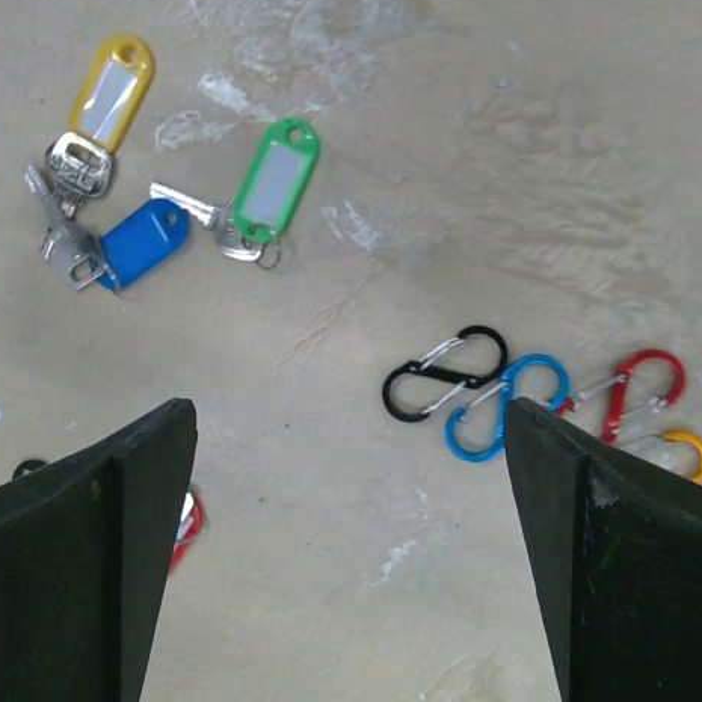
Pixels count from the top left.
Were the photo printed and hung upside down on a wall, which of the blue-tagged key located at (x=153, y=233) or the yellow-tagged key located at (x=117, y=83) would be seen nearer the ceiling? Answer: the blue-tagged key
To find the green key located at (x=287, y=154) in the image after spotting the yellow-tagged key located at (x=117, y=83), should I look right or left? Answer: right
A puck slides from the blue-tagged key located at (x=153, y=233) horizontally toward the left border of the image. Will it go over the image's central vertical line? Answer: no
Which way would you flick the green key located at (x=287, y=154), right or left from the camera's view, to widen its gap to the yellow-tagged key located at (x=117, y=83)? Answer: right
